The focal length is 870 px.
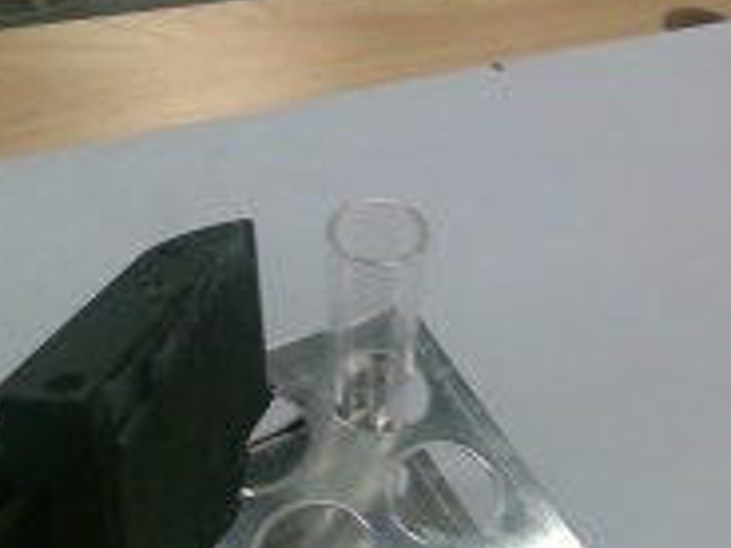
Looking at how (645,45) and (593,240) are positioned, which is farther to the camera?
(645,45)

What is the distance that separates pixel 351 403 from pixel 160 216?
14.7 cm

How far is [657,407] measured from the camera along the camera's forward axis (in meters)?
0.246

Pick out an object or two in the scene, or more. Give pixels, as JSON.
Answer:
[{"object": "clear tube", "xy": [375, 303]}]

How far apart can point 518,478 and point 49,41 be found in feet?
0.975

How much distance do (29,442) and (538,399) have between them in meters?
0.192

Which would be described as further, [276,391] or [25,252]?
[25,252]

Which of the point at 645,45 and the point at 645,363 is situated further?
the point at 645,45

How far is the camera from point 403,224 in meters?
0.131

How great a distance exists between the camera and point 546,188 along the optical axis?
0.306 metres

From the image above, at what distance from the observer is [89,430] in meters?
0.067

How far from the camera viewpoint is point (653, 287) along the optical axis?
0.278 m

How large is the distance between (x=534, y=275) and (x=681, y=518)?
0.090 meters

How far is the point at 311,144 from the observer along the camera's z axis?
31.0 centimetres

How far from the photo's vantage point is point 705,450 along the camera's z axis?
237 mm

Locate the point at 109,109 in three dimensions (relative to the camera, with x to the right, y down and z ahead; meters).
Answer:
(-0.094, -0.062, 0.341)

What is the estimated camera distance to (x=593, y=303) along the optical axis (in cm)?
27.1

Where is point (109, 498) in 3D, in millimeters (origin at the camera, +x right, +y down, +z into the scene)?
(-19, 17, 69)
